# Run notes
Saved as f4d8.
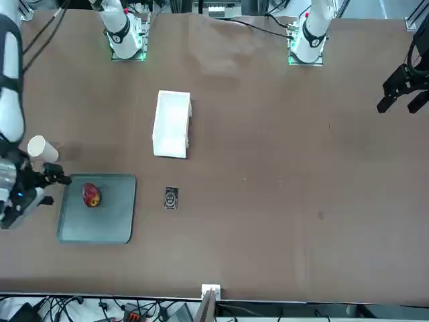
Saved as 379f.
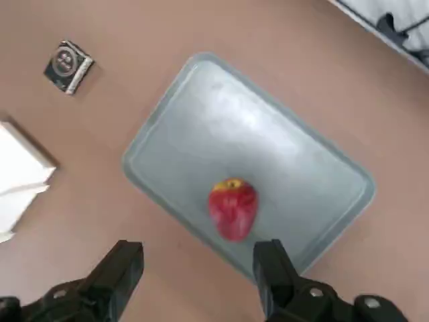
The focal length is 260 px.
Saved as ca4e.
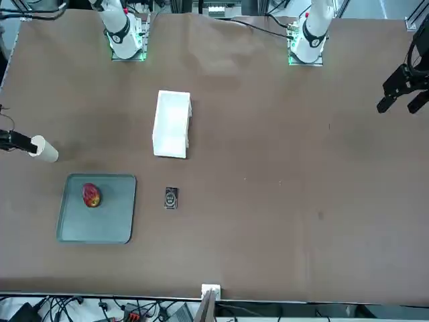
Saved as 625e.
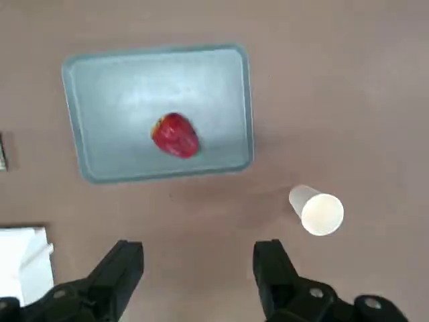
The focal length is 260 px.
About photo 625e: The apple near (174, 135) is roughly 9.1 centimetres across.
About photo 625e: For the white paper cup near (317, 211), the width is 7.4 centimetres.
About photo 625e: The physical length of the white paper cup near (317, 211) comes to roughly 10.5 centimetres.
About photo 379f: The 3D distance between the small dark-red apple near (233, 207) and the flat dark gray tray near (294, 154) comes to 13.0 centimetres.
